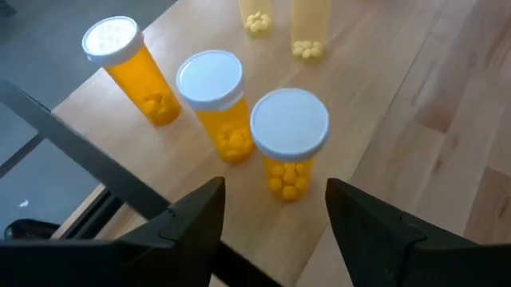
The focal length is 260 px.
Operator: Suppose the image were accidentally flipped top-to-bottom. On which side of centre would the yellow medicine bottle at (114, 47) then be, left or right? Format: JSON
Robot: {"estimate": "left"}
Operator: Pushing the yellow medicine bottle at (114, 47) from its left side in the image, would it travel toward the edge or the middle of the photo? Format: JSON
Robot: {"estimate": "the middle"}
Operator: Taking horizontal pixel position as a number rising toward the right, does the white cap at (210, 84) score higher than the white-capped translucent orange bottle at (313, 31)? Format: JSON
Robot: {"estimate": "no"}
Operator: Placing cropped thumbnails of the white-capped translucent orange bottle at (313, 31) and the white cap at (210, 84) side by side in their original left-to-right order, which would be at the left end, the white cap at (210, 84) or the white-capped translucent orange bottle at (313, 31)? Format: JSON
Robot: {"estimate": "the white cap"}
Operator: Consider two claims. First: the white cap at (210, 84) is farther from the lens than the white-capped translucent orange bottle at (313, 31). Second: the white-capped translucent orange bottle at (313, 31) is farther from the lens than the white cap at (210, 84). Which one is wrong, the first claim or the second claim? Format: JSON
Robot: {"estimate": "the first claim"}
